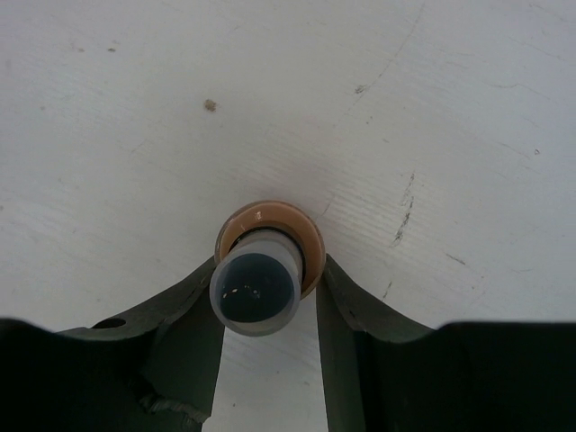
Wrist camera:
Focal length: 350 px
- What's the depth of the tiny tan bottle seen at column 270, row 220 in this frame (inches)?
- It's about 4 inches away.
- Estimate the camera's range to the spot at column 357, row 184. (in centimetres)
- Somewhere near 17 centimetres.
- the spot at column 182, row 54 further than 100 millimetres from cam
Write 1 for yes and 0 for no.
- 1
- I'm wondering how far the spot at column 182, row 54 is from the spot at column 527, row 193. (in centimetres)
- Looks like 18 centimetres.
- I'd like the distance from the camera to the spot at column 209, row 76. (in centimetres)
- Roughly 17 centimetres from the viewpoint.
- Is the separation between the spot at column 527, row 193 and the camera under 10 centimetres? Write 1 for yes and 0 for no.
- 0
